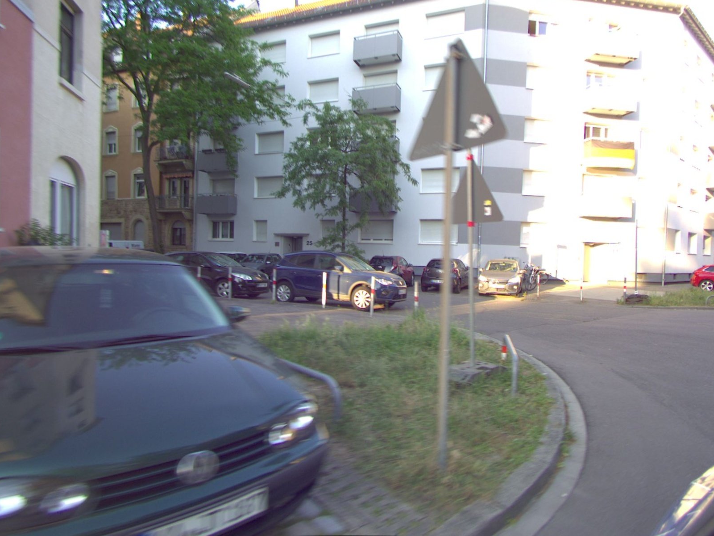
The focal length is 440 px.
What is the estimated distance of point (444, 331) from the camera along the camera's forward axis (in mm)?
7343

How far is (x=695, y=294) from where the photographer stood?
1800 cm

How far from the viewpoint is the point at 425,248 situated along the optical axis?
25.0 metres

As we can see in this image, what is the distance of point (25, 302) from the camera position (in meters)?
2.58

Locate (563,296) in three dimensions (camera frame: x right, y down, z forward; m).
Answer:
(8.16, 1.09, 17.64)

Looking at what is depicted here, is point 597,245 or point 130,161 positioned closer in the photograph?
point 597,245

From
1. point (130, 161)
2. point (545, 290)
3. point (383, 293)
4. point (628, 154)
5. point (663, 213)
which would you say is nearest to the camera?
point (383, 293)

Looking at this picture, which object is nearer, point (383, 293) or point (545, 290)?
point (383, 293)

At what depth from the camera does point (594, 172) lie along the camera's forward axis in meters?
25.5

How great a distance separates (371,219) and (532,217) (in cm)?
980

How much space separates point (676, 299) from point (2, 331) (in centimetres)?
1918

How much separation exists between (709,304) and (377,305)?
39.0ft

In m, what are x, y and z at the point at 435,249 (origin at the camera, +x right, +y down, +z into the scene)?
(4.42, -1.03, 24.86)

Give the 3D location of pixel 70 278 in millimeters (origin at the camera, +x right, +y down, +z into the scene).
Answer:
(-1787, 64, 2740)

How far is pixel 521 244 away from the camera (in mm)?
24510

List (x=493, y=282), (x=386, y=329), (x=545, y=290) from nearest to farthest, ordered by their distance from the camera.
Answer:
(x=386, y=329), (x=493, y=282), (x=545, y=290)

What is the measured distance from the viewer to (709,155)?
3095 centimetres

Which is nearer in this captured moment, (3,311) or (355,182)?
(3,311)

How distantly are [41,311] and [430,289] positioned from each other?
18112mm

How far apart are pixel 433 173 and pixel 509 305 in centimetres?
1270

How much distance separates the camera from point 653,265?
25921 millimetres

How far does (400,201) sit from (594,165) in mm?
11022

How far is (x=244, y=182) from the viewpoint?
29545mm
